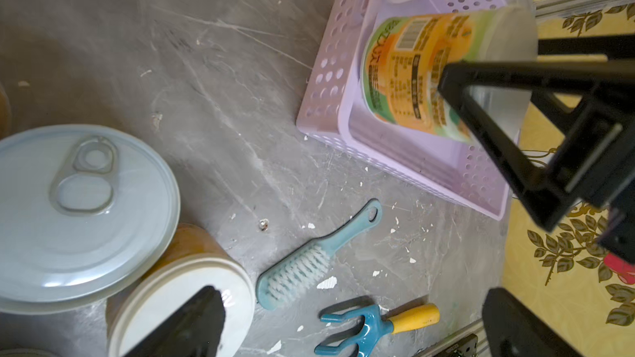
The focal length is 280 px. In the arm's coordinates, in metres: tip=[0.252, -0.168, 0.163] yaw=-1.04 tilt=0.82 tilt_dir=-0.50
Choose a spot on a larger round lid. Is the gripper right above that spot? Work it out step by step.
Larger round lid: at (65, 199)
Spot straight below the gripper: (209, 204)
Error right in the picture ≈ -0.072 m
Error up in the picture ≈ 0.028 m
Picture right, in the arm's axes = (cos(yaw), sin(yaw)) = (cos(-1.04), sin(-1.04)) = (0.506, -0.862)
Picture up, in the arm's axes = (-sin(yaw), cos(yaw)) = (0.862, 0.506)
Move = error right × picture right + error up × picture up = -0.072 × (0.506, -0.862) + 0.028 × (0.862, 0.506) = (-0.012, 0.076) m
Target = tip + move = (0.252, -0.168) + (-0.012, 0.076) = (0.240, -0.092) m
Distance to move = √((-0.012)² + 0.076²) = 0.077 m
Lined up (within 0.02 m)? 0.077 ≥ 0.02, so no
